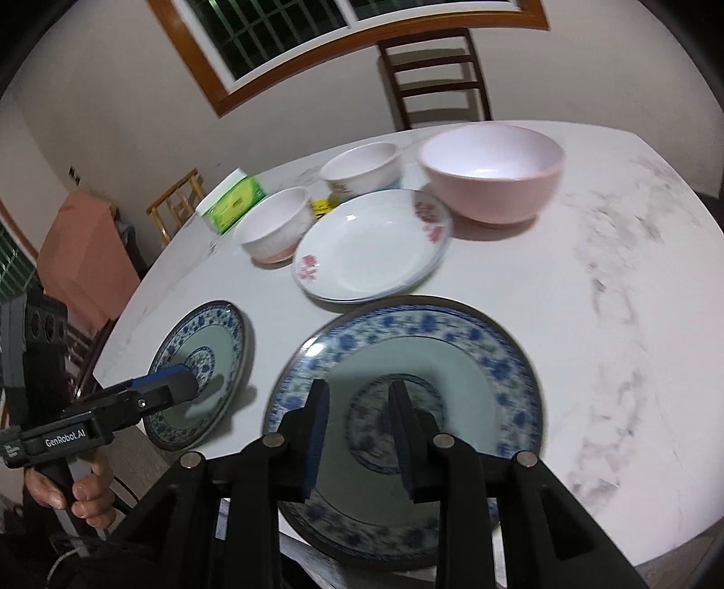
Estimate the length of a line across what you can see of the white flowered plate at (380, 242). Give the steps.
Actual size ≈ 17.0 cm
Edges: (292, 272), (452, 219)
Size in the image = √((452 − 292)² + (272 − 219)²) = 169 px
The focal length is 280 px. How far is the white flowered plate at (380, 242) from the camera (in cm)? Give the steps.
Depth = focal length × actual size ÷ size in the image = 280 × 17.0 ÷ 169 = 28.2 cm
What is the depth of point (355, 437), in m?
0.183
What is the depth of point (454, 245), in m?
0.262
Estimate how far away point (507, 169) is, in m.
0.262
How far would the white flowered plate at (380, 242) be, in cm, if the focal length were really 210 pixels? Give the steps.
Depth = focal length × actual size ÷ size in the image = 210 × 17.0 ÷ 169 = 21.1 cm
